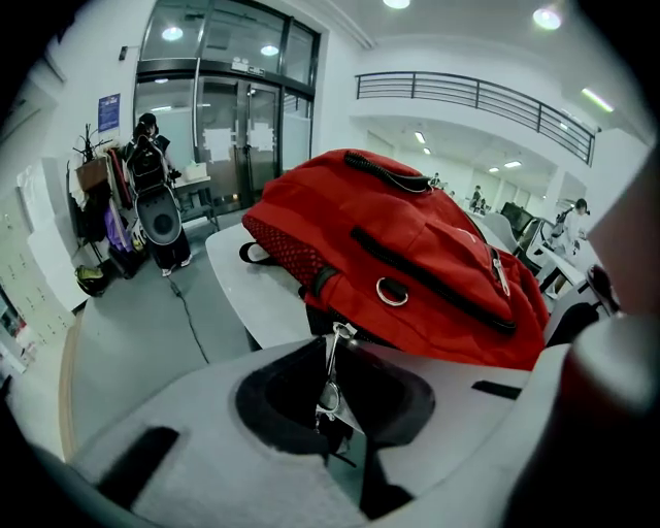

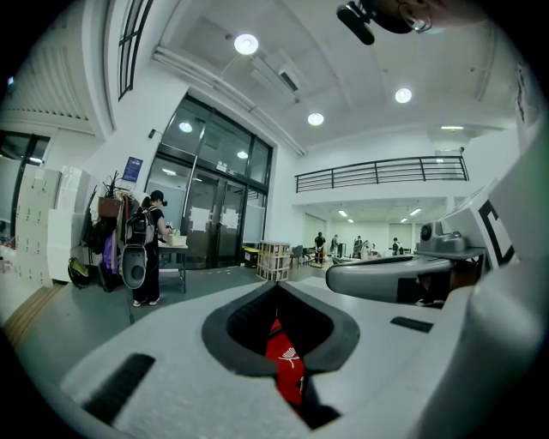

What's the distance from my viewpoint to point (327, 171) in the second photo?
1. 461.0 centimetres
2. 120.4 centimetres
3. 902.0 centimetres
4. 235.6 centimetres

1

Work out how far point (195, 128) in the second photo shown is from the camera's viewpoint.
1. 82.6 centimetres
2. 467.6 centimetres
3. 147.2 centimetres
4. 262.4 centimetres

4

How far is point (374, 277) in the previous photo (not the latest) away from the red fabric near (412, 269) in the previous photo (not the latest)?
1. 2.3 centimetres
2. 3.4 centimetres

2

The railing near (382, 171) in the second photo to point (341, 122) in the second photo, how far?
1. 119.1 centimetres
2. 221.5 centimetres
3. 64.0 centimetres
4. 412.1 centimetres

2

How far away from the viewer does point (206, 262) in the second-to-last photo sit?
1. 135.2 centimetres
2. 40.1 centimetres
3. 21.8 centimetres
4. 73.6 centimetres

1

